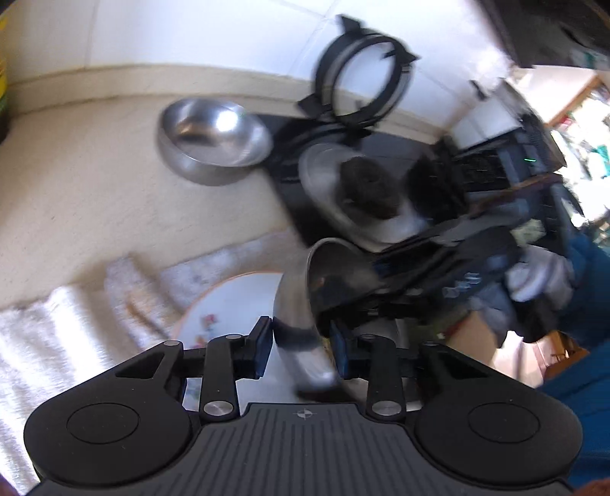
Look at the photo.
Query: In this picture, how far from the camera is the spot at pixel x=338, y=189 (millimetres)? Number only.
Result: 390
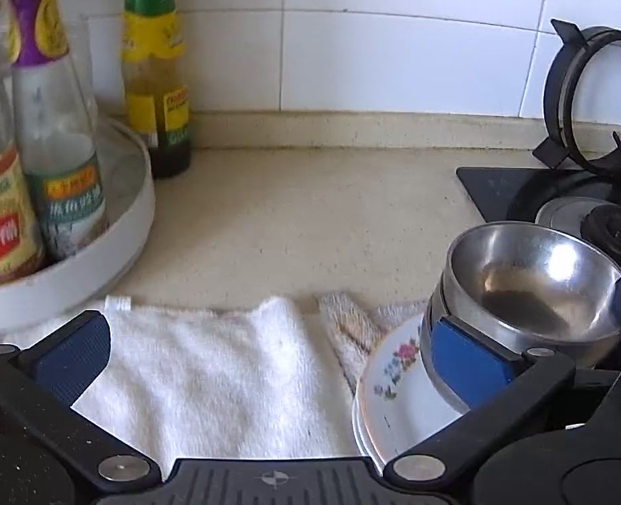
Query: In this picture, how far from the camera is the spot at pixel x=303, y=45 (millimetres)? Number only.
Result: 511
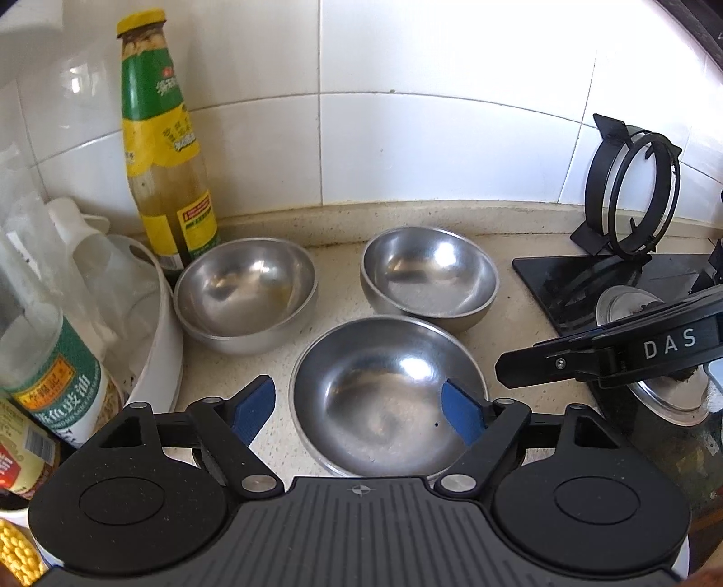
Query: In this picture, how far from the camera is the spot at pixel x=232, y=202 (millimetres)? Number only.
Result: 317
